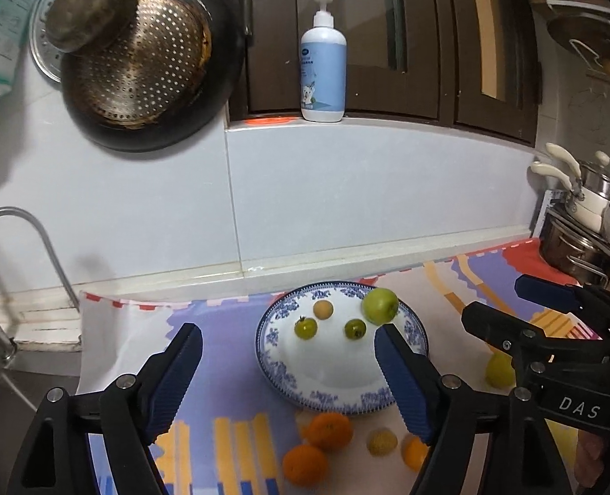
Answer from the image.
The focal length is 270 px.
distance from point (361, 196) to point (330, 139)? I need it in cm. 9.6 cm.
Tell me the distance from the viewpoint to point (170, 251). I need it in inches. 13.7 in.
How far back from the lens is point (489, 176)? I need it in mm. 428 mm.
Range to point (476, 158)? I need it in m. 0.399 m.
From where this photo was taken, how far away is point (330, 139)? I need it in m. 0.330 m.
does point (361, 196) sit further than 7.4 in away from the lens Yes.
